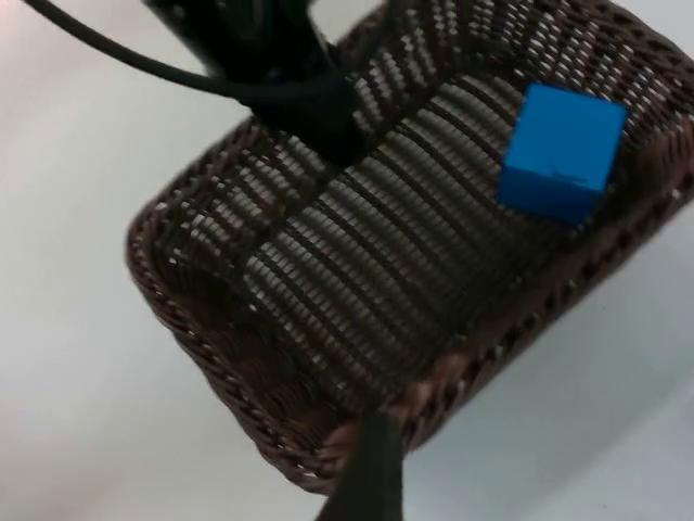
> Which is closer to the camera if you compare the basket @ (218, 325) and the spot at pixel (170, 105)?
the basket @ (218, 325)
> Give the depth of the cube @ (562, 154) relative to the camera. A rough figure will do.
~391 mm
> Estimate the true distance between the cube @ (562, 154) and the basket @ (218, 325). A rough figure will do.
~225 mm
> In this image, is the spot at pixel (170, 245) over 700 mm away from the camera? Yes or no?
no
